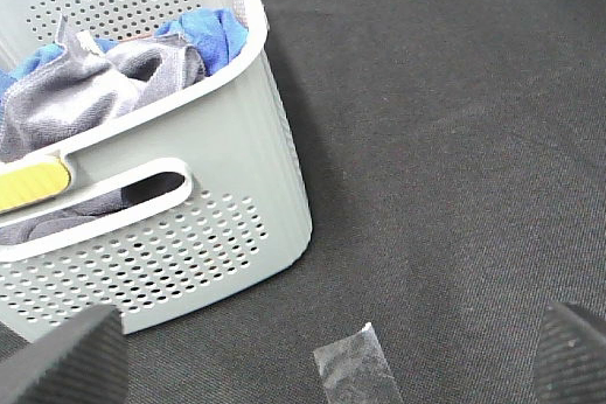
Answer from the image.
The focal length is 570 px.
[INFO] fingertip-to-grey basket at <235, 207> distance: 24.9 cm
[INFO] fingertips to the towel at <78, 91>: 37.2 cm
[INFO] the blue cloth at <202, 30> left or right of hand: Left
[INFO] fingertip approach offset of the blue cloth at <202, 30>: 43.4 cm
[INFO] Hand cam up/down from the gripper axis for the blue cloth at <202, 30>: Up
